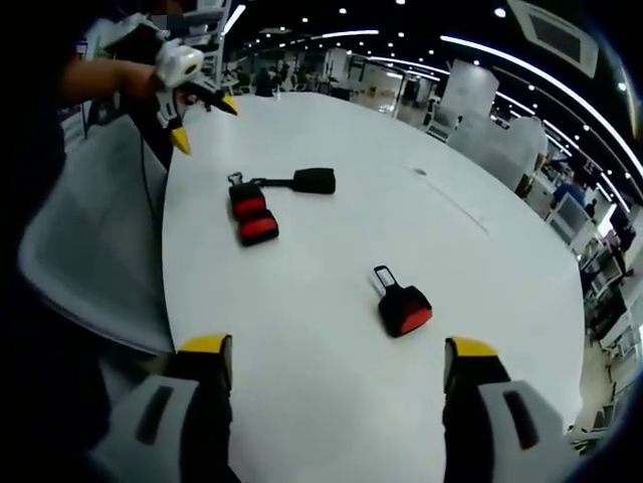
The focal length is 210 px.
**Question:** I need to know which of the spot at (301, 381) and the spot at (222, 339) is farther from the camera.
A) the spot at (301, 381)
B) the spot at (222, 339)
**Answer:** A)

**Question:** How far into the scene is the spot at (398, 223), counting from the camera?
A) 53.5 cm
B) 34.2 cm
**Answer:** B)

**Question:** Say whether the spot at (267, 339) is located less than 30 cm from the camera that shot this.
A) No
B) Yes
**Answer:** B)

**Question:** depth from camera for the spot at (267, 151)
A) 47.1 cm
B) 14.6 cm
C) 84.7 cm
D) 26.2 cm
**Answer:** A)

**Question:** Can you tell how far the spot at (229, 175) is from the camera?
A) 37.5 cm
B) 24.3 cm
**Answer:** A)

